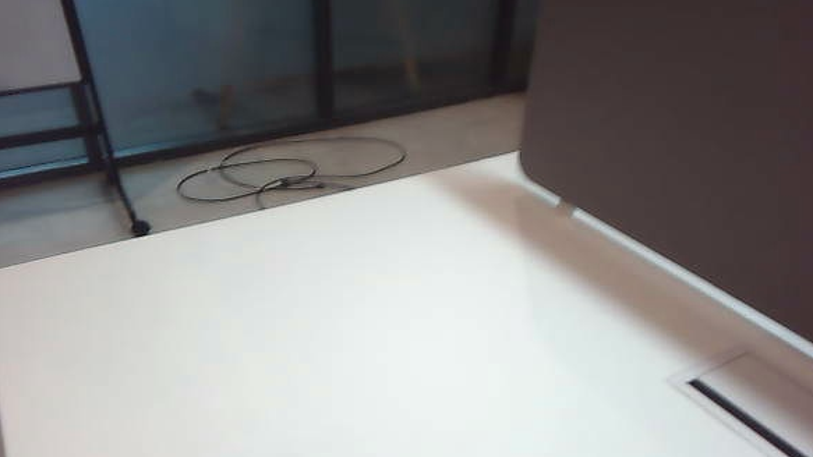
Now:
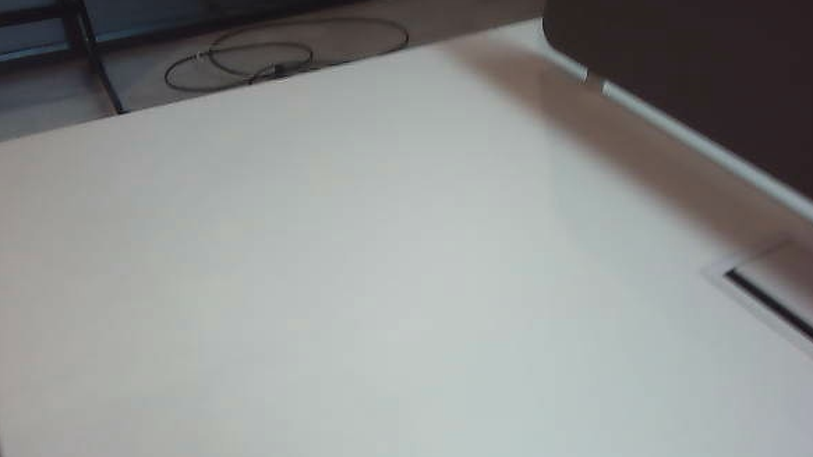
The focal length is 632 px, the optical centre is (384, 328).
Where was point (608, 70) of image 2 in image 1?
[578, 199]
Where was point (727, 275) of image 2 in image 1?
[690, 383]
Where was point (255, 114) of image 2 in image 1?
[263, 237]
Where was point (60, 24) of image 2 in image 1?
[81, 142]
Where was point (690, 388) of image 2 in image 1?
out of view
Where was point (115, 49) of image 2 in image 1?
[131, 163]
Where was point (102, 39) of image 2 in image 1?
[120, 155]
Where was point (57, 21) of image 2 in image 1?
[79, 140]
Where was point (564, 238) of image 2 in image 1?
[540, 350]
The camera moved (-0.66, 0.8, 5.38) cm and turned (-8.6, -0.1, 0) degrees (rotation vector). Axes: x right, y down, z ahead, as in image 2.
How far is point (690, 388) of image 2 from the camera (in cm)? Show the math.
In image 1: out of view, so can't triangulate
Estimated depth ≈ 46.1 cm
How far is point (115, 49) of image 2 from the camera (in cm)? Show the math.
In image 1: (131, 163)
Lens distortion: small
Corrected for the turn = (131, 163) rotated by (8.6, 0.1, 0) degrees = (119, 57)
Disparity in y = 57 - 49 = 8 px, too small to triangulate
Estimated depth ≈ 247.8 cm
